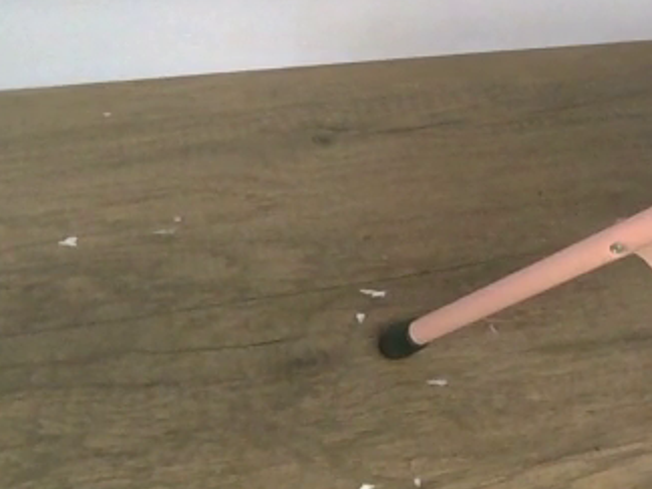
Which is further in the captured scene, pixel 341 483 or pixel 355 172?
pixel 355 172

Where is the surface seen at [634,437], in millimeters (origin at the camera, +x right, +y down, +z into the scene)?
(160, 100, 388)

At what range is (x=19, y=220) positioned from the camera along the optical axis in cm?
50.7

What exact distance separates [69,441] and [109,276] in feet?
0.355

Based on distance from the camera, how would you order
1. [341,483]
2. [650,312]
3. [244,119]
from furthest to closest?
[244,119]
[650,312]
[341,483]

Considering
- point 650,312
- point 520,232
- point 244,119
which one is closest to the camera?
point 650,312

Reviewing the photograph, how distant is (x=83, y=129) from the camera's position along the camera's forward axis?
57.0 centimetres

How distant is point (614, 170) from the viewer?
1.758 feet

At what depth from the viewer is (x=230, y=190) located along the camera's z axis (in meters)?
0.525

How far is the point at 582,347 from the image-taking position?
1.408 ft

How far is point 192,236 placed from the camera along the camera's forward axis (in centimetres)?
49.5

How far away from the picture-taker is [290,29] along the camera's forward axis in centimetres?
60.5

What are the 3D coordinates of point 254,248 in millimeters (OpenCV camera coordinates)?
(-42, 3, 487)

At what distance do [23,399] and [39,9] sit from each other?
11.21 inches

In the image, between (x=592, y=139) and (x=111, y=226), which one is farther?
(x=592, y=139)

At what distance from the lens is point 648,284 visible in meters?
0.462

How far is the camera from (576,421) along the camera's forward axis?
396 mm

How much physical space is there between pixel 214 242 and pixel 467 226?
0.518 ft

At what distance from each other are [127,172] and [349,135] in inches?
5.93

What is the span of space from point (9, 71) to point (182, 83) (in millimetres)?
119

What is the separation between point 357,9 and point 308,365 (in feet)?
0.982

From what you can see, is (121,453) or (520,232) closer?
(121,453)

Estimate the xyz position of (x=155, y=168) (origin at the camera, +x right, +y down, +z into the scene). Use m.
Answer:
(-0.110, -0.050, 0.540)
